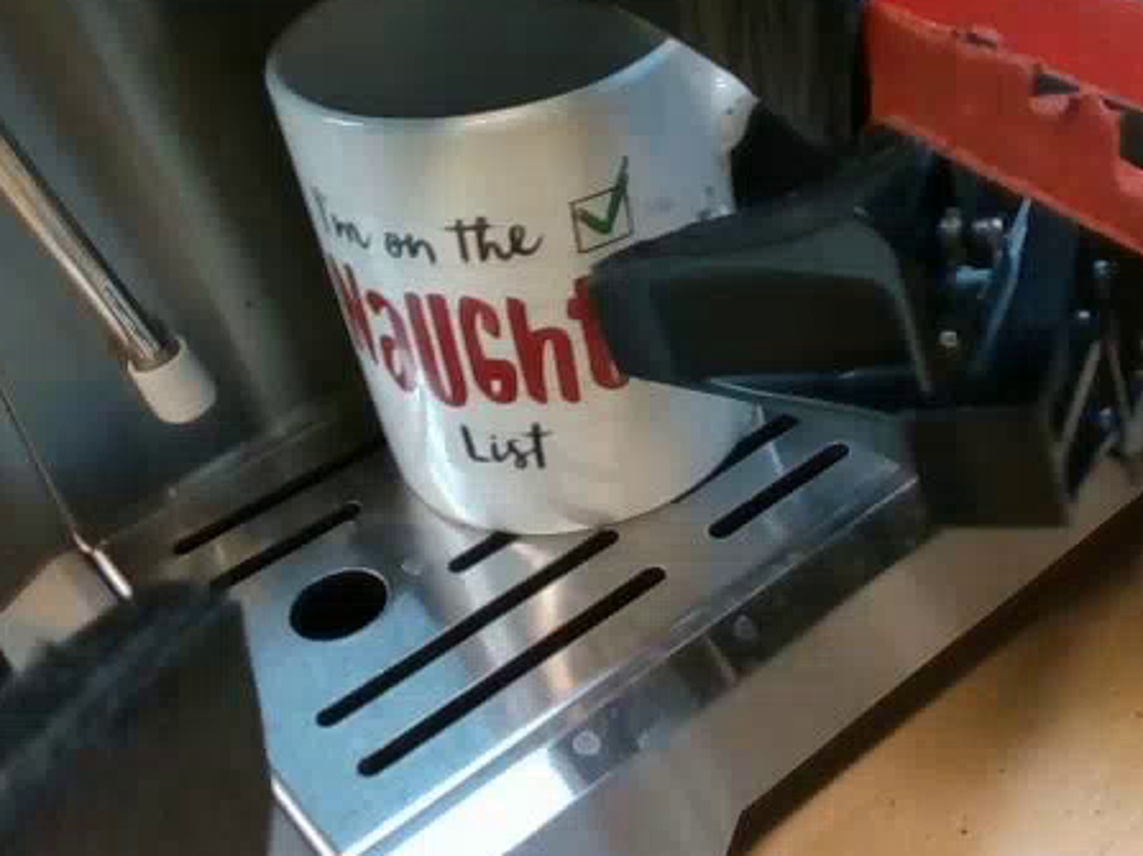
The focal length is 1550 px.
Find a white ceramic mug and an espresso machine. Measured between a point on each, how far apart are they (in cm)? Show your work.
White ceramic mug: at (492, 131), depth ≈ 26.0 cm
Espresso machine: at (510, 719), depth ≈ 27.6 cm
Offset across the image ≈ 10.2 cm
Depth offset = 27.6 - 26.0 = 1.6 cm
Distance = √(offset across the image² + depth offset²) = √(10.2² + 1.6²) = 10.3 cm
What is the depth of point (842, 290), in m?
0.240
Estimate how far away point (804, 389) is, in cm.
25.5
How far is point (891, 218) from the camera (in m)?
0.232
